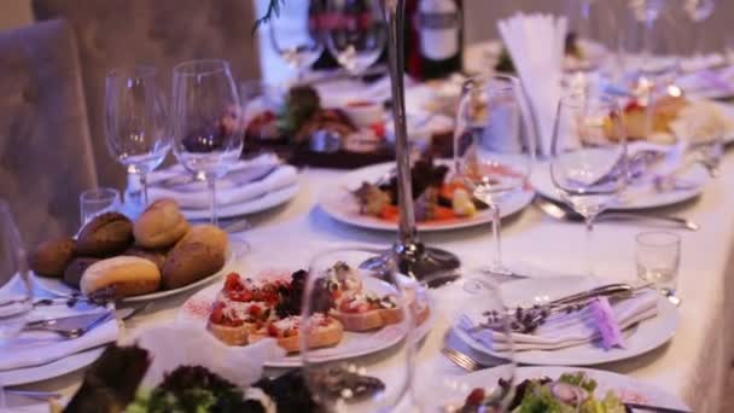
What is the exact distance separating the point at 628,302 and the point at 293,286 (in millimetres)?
390

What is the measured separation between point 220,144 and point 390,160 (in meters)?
0.49

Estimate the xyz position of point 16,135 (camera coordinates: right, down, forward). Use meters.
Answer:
(-0.66, -0.13, 1.89)

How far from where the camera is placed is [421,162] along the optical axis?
1615mm

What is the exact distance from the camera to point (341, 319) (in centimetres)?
86

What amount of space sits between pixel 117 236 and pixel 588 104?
0.65m

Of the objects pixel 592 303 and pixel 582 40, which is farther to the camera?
pixel 582 40

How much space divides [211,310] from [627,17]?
167cm

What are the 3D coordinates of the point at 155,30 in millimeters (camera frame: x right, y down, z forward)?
(-505, -419, 2404)

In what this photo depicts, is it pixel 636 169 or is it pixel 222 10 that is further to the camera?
pixel 222 10

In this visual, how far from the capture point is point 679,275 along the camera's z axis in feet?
4.37

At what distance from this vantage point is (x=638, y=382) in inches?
39.8

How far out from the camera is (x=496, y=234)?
4.49 ft

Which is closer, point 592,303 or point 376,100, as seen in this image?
point 592,303

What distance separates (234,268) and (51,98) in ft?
2.46

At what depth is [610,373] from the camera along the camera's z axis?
40.7 inches

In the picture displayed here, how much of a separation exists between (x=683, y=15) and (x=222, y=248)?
6.11 feet

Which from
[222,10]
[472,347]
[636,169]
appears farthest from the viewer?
[222,10]

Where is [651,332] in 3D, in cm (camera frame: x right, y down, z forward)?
(32, 14, 113)

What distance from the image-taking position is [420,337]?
804 mm

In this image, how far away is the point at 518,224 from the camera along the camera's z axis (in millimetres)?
1563

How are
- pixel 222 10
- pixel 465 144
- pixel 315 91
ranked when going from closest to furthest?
pixel 465 144
pixel 315 91
pixel 222 10

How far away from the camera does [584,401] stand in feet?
3.04
